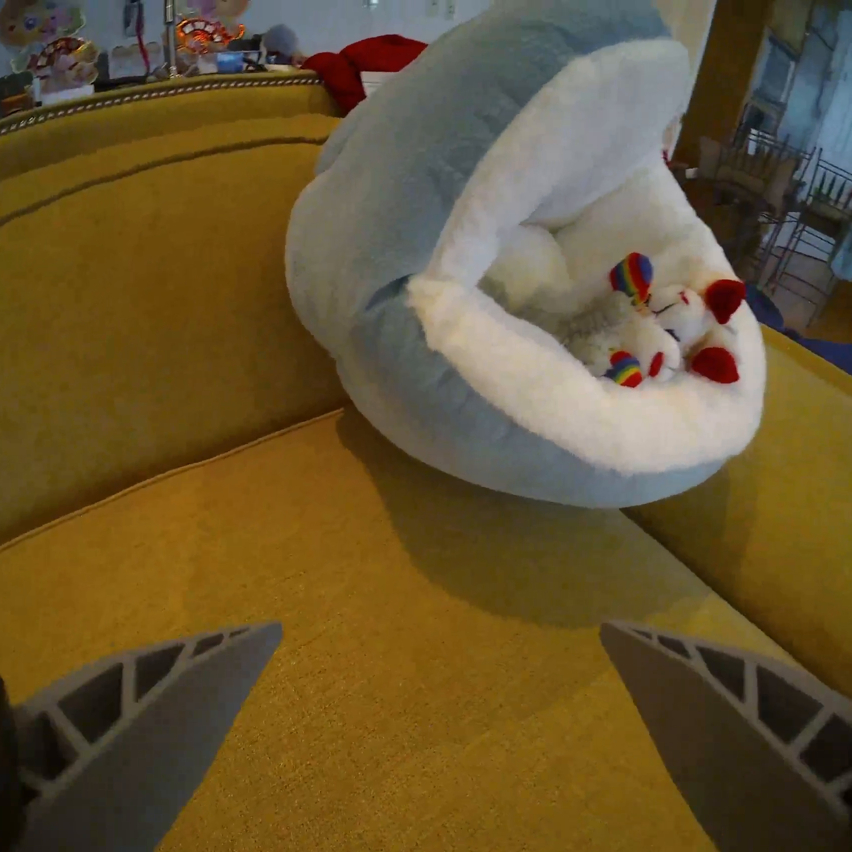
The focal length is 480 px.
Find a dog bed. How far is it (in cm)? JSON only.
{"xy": [391, 276], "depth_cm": 21.8}
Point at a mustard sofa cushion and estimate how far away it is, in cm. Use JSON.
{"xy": [391, 794], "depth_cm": 24.2}
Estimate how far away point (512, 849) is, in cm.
23.1
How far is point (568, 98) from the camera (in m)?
0.20
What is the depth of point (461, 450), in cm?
28.1
